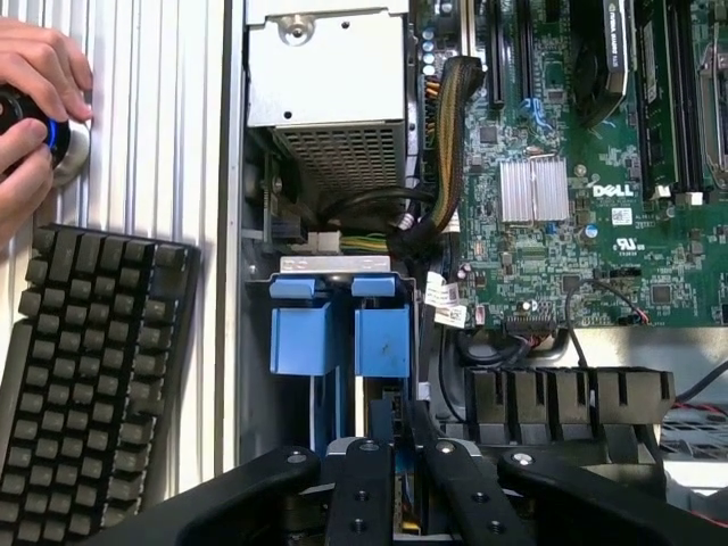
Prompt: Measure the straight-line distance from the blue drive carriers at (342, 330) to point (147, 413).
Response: 0.205 meters

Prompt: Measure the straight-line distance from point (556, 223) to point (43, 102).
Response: 0.387 meters

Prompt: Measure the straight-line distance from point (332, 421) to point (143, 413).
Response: 0.187 meters

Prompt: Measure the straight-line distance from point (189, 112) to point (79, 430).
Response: 0.261 meters

